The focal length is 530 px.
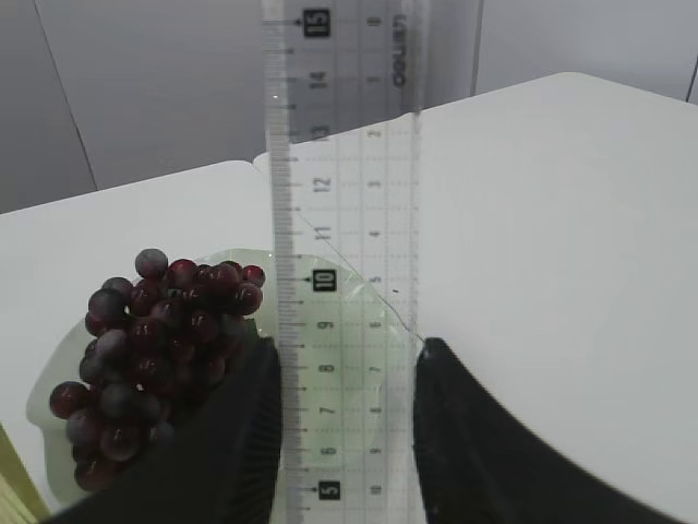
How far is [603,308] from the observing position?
425 millimetres

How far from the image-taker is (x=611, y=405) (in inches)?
13.67

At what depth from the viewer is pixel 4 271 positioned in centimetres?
52.3

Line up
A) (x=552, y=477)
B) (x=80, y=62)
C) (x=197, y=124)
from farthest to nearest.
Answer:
(x=197, y=124) → (x=80, y=62) → (x=552, y=477)

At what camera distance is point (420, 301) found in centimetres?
44.7

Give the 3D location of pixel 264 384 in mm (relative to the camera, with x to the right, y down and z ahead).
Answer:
(-15, 25, 95)

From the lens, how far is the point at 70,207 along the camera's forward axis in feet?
2.056

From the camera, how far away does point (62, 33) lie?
0.982 metres

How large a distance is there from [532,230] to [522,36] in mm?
688

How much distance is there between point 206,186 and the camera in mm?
655

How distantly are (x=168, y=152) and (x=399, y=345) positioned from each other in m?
1.135

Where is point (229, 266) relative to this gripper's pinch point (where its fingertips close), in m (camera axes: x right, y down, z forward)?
(-0.071, -0.010, 0.198)

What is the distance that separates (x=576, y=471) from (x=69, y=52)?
3.763 ft

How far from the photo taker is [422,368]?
101mm

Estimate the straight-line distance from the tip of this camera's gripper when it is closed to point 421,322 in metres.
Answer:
0.312

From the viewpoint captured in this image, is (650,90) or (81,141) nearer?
(650,90)

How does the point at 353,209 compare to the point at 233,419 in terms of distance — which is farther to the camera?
the point at 353,209

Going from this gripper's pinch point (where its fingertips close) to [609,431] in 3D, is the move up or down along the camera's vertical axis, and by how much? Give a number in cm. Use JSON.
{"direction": "down", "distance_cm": 9.1}

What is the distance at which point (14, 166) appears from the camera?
1.070 m

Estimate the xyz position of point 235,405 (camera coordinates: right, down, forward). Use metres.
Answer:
(-0.019, 0.027, 0.088)

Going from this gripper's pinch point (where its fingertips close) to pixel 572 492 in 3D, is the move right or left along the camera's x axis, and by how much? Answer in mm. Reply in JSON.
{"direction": "right", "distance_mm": 27}

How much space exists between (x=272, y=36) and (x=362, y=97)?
2.0 centimetres

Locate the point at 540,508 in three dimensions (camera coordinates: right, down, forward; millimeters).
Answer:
(21, 30, 61)

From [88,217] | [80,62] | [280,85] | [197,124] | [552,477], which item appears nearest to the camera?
[552,477]

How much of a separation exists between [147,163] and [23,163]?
0.754 ft

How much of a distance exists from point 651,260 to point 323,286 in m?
0.456

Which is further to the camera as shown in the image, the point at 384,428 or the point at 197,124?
the point at 197,124
